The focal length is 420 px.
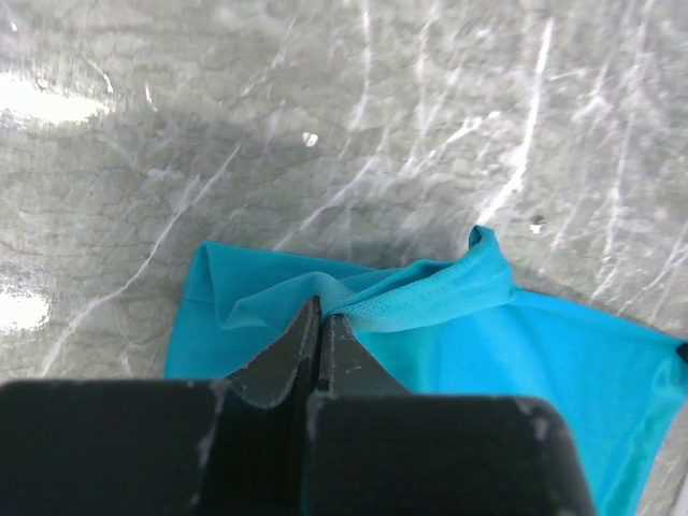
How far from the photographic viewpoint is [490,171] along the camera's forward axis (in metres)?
0.255

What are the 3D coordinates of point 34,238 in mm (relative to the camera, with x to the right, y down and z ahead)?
(-115, -8, 156)

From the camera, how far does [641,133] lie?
31.9 cm

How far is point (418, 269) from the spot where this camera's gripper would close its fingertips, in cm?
5.3

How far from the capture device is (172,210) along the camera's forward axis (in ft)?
0.579

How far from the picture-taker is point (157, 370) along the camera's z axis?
18.9 cm

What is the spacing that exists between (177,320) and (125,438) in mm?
166

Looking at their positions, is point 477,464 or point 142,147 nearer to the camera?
point 477,464

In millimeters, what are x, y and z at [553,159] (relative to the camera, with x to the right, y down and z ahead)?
(141, -68, 279)

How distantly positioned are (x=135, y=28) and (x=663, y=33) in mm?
352

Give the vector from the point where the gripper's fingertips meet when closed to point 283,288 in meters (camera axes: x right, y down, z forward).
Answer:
(-0.018, -0.006, 0.024)

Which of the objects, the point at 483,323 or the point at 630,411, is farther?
the point at 630,411

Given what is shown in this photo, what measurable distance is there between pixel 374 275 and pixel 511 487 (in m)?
0.186

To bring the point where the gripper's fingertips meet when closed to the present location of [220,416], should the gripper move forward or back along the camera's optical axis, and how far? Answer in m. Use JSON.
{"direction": "back", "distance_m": 0.113}

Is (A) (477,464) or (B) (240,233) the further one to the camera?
(B) (240,233)

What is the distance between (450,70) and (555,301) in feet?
0.605

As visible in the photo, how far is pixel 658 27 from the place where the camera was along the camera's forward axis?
11.72 inches

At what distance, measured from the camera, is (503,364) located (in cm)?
29.3

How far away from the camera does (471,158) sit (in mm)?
245

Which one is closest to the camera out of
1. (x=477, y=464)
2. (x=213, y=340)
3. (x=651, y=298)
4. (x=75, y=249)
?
(x=477, y=464)

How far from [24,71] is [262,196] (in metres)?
0.095

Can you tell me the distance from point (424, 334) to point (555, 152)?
152 mm

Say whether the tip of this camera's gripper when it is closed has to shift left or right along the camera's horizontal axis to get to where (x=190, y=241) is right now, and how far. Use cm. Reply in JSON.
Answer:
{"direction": "left", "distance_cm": 6.0}

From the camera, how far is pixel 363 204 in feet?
0.719

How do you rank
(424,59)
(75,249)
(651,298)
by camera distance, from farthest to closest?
(651,298) → (424,59) → (75,249)

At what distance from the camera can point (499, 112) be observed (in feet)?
0.811

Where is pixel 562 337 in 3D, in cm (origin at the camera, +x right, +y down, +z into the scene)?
(17.4, 6.0, 32.9)
